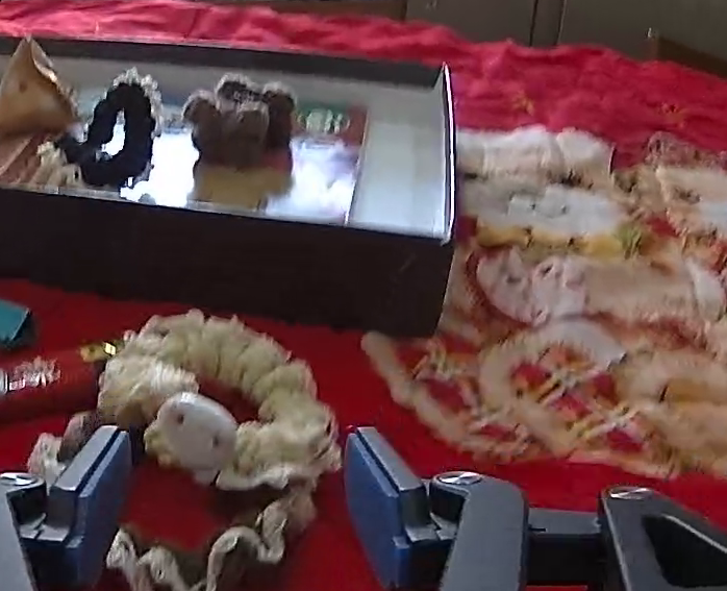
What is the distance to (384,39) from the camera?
0.608 meters

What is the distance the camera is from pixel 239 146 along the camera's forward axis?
0.375 metres

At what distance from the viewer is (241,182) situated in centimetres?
36.6

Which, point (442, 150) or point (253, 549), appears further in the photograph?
point (442, 150)

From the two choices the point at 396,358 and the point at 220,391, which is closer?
the point at 220,391

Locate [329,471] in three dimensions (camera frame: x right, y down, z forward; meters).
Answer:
(-0.009, 0.049, 0.214)

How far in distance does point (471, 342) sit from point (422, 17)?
1.259 m

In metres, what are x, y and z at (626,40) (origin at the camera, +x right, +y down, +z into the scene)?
(0.521, -0.479, 1.386)

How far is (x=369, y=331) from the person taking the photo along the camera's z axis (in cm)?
28.1

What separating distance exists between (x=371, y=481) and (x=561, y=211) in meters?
0.295

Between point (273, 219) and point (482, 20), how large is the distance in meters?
1.274

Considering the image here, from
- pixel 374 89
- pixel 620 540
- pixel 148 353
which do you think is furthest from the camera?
pixel 374 89

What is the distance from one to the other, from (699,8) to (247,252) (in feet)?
4.542

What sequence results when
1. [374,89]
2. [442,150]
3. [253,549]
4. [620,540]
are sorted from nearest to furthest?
[620,540]
[253,549]
[442,150]
[374,89]

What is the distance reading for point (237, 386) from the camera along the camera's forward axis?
22.7cm

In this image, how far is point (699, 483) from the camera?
0.228 m

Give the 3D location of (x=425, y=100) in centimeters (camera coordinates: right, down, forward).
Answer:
(3.8, -11.3, 44.5)

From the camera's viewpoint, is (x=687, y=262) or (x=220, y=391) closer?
(x=220, y=391)

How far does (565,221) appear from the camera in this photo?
372 mm

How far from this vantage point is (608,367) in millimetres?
276

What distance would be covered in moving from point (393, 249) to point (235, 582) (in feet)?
0.410

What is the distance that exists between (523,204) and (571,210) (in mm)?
26

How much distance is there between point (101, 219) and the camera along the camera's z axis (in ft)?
0.879
